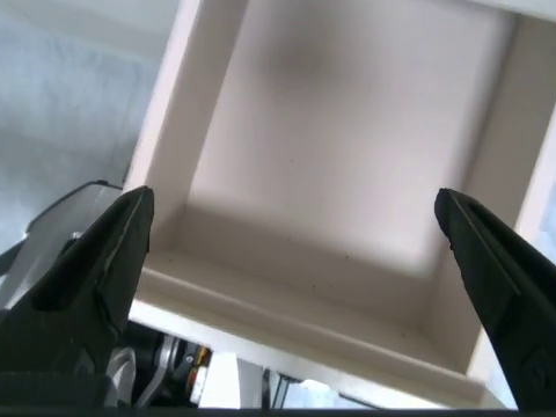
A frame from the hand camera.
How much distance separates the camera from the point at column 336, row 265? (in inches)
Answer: 18.9 in
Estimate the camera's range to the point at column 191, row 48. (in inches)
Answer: 14.2 in
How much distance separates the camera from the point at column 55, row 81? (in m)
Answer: 0.890 m
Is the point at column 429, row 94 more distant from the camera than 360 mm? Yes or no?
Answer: yes
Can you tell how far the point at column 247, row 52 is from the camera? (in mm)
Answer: 478 mm
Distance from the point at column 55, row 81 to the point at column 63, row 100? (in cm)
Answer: 4.9 cm
